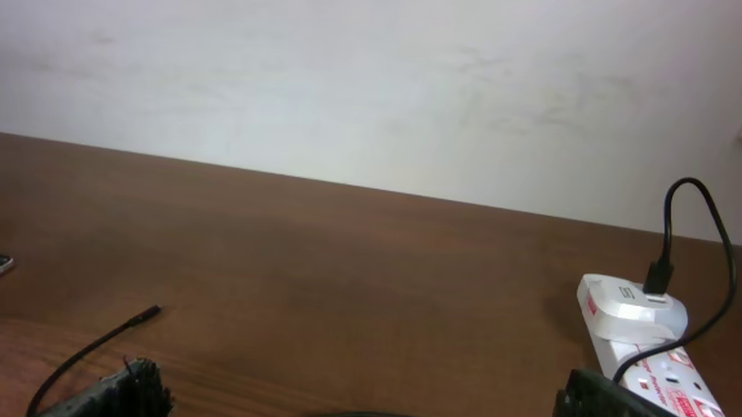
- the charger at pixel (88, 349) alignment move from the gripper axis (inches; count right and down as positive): -8.5, 5.7
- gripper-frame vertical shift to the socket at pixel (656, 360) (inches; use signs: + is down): 5.9
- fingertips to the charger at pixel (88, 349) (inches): 12.4
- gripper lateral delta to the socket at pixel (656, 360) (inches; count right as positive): 8.7
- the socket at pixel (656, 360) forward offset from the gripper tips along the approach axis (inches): 7.0
